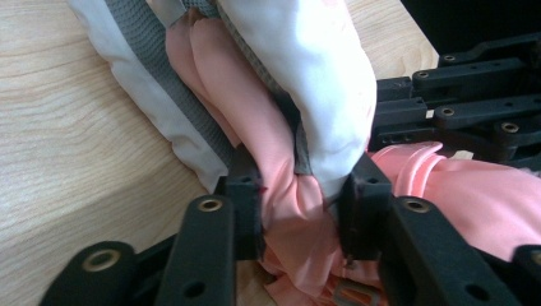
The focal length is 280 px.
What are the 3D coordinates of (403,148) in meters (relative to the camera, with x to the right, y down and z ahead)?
(0.051, -0.002, 0.106)

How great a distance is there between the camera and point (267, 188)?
8.2 centimetres

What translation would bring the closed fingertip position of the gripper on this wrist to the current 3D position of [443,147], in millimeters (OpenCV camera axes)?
(62, -10, 1)

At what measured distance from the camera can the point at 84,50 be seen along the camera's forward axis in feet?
0.38

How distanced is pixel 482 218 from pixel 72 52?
0.16m

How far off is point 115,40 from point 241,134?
5.0cm

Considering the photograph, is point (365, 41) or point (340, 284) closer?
point (340, 284)

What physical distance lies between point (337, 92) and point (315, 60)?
0.42 inches

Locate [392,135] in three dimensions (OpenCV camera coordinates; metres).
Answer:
(0.048, -0.007, 0.109)

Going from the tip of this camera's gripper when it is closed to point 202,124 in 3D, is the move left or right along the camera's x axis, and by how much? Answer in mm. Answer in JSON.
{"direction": "left", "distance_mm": 34}

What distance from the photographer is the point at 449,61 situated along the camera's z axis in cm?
14.3

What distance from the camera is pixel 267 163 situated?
0.08m

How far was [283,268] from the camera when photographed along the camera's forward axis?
98 mm

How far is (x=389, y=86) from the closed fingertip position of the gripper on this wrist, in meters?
0.06

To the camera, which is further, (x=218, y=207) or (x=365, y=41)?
(x=365, y=41)

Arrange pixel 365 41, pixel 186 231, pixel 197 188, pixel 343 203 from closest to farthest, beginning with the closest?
pixel 186 231
pixel 343 203
pixel 197 188
pixel 365 41

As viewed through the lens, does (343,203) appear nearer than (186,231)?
No

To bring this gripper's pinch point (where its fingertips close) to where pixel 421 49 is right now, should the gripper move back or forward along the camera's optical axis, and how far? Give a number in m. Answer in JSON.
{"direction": "forward", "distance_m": 0.192}

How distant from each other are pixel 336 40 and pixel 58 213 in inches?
4.03

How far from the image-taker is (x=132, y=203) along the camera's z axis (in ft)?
0.34

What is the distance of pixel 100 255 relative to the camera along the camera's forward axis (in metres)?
0.06

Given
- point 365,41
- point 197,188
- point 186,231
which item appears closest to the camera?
point 186,231

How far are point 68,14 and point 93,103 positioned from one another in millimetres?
44

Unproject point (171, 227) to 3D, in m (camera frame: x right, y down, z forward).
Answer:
(-0.039, 0.029, 0.108)

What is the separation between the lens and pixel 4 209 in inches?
3.37

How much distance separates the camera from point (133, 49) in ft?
0.30

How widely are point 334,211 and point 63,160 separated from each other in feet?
0.32
